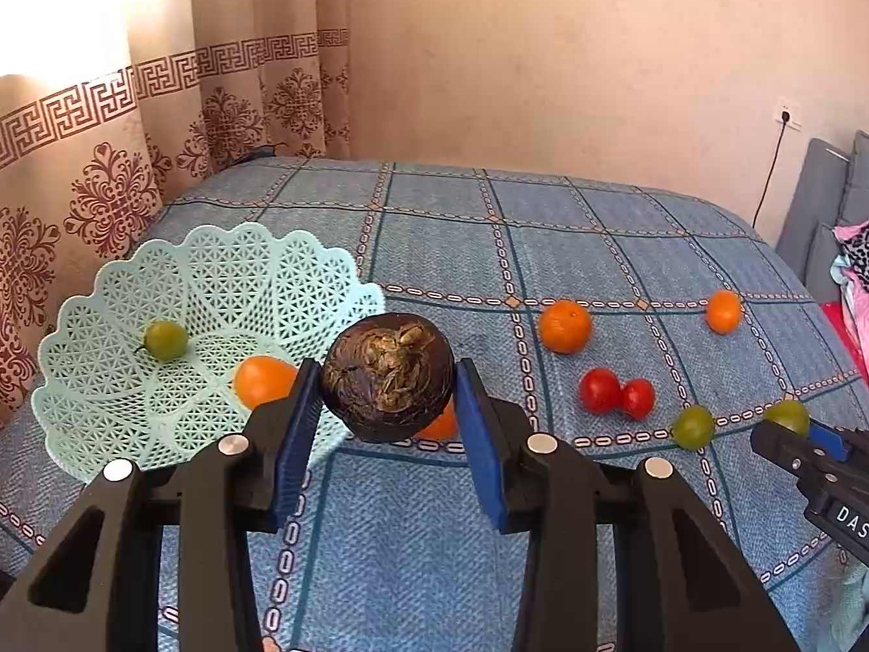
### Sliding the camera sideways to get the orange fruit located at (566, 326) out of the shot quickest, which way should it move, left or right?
left

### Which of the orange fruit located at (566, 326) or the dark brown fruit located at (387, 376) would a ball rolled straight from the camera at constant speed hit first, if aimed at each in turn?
the dark brown fruit

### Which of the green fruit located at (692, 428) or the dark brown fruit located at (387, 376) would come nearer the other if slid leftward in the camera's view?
the green fruit

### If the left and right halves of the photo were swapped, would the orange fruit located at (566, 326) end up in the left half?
yes

